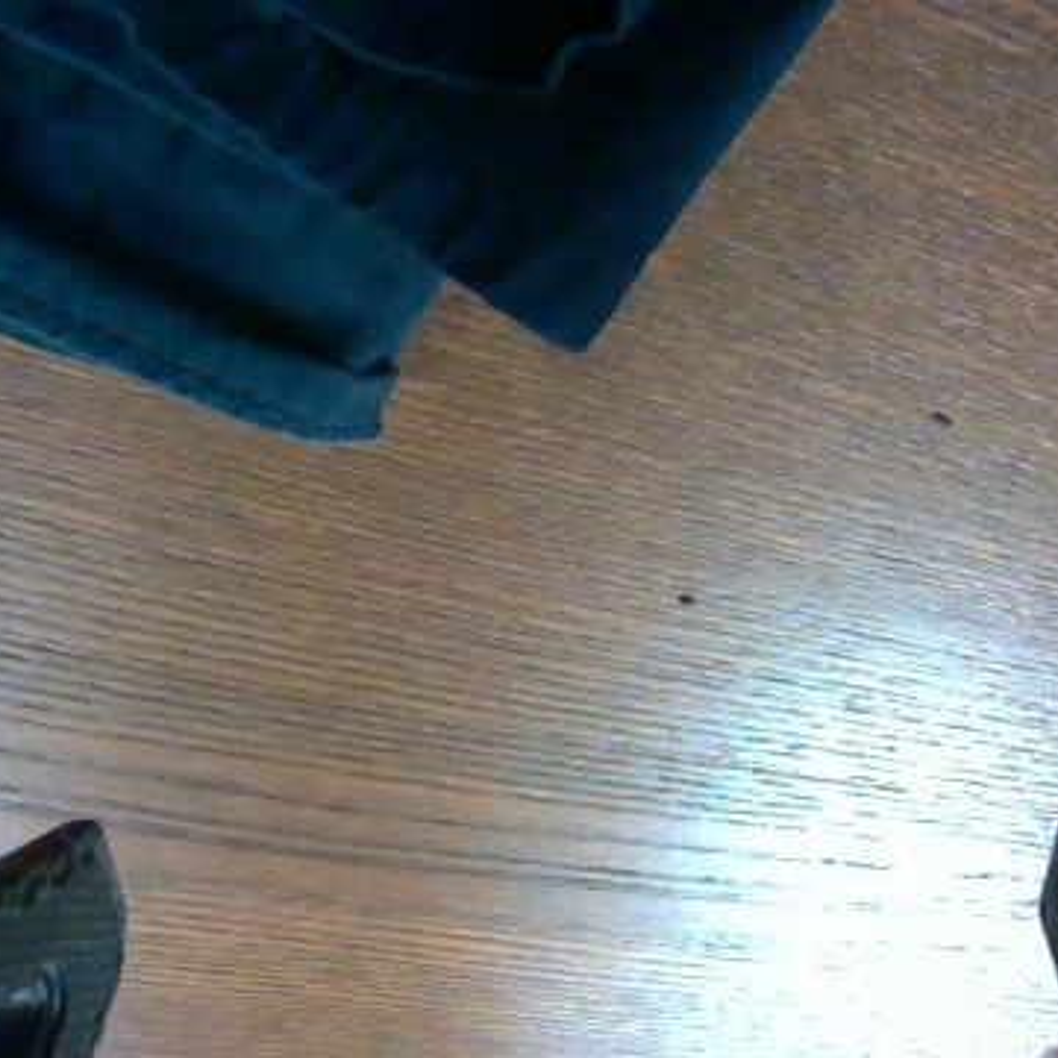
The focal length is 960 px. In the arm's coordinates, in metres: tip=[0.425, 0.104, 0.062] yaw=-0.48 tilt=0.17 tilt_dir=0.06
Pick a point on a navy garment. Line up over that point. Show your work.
Navy garment: pixel (186, 186)
Where the gripper would land: (526, 580)
Error right in the picture ≈ -0.038 m
Error up in the picture ≈ 0.064 m
Picture right, in the arm's axes = (cos(yaw), sin(yaw)) = (cos(-0.48), sin(-0.48)) = (0.887, -0.462)
Picture up, in the arm's axes = (-sin(yaw), cos(yaw)) = (0.462, 0.887)
Move = error right × picture right + error up × picture up = -0.038 × (0.887, -0.462) + 0.064 × (0.462, 0.887) = (-0.004, 0.074) m
New position = tip + move = (0.425, 0.104) + (-0.004, 0.074) = (0.421, 0.178) m
Distance to move = √((-0.004)² + 0.074²) = 0.074 m
Lined up before moving (within 0.02 m)? 0.074 ≥ 0.02, so no
